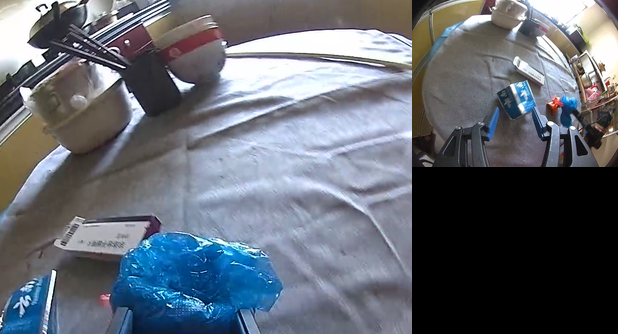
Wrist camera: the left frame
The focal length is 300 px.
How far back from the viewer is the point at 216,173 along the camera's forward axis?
30.7 centimetres

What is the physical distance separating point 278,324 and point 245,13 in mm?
1480

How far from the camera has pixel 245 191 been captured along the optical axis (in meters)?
0.268

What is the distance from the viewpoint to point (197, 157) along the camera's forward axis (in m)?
0.348

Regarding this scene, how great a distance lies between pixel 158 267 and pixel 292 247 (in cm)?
11.6

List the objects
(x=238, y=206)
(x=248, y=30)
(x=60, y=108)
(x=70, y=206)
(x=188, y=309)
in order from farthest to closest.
(x=248, y=30) → (x=60, y=108) → (x=70, y=206) → (x=238, y=206) → (x=188, y=309)

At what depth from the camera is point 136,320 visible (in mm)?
104

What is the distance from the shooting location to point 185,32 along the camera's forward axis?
0.467m

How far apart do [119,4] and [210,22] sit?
1442 mm

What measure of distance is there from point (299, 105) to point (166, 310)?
0.306m

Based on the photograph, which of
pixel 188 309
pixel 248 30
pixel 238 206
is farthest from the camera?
pixel 248 30

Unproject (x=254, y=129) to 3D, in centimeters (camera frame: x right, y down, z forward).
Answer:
(5.6, -4.5, 34.6)

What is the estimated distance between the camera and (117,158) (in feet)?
1.445

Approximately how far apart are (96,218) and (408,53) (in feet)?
1.661

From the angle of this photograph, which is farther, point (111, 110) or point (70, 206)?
point (111, 110)

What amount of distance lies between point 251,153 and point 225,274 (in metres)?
0.206

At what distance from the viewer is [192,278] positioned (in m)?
0.119

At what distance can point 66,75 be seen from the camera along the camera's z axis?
0.453 metres

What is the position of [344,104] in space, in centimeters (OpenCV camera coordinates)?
(15.7, -7.8, 31.8)

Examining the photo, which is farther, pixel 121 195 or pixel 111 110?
pixel 111 110

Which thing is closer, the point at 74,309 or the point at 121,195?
the point at 74,309

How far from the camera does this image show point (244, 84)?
468 millimetres

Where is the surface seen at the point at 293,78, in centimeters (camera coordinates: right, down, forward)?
(12.6, -13.2, 41.7)
